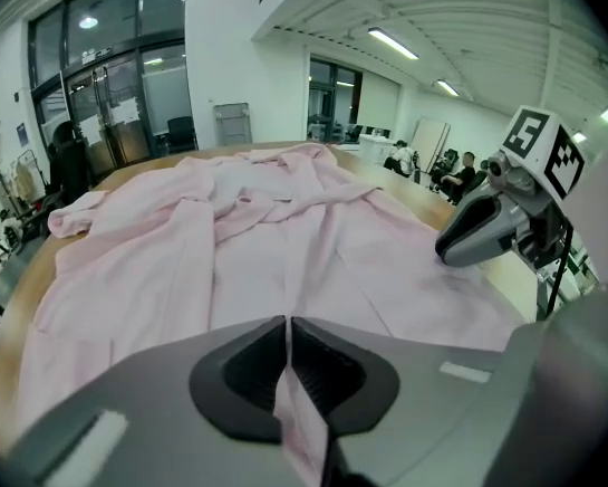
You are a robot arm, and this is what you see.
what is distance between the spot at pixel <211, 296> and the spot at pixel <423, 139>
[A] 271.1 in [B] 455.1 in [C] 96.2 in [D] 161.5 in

A

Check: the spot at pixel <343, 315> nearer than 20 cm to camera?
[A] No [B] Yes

B

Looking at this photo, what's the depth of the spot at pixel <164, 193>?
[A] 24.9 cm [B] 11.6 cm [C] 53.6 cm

A

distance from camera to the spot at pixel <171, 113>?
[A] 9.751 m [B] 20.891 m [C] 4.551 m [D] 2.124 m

D

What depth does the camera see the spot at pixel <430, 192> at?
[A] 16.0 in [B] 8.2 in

A

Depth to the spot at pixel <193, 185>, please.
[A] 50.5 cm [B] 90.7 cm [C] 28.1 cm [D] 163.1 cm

C

